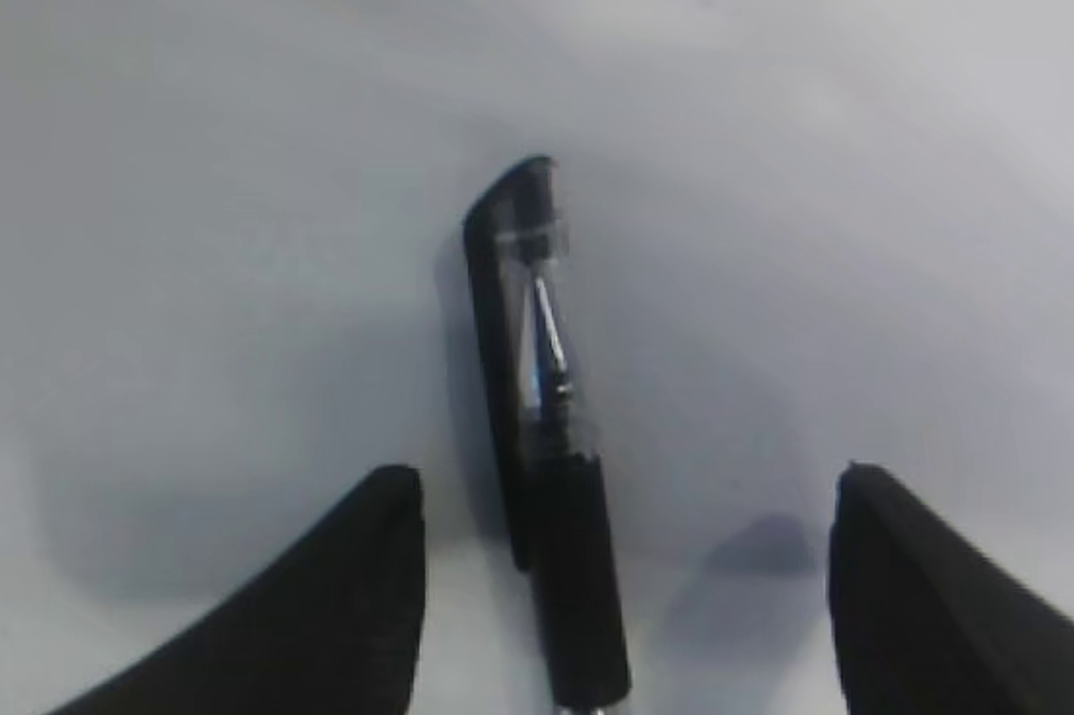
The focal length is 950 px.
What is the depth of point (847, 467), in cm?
12.7
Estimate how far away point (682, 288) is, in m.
0.124
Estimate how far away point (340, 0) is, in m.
0.119
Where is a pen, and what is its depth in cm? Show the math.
Pixel: (513, 230)
Endpoints: (501, 483), (601, 467)
Apparent size = √((601 − 501)² + (483 − 467)²) = 101 px
True size ≈ 1.3 cm
Distance from the camera = focal length × true size ÷ apparent size = 950 × 1.3 ÷ 101 = 12.2 cm
